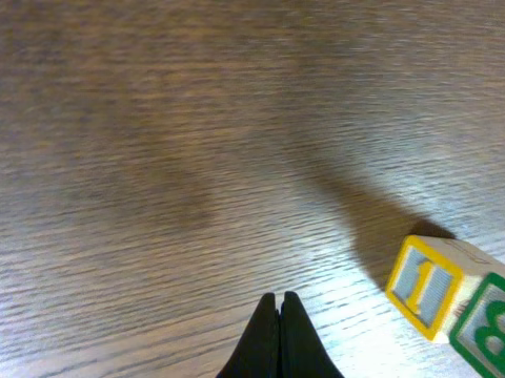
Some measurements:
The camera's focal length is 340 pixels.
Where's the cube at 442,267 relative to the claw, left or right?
Right, judging by the image.

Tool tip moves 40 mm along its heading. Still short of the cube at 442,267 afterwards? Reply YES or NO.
NO

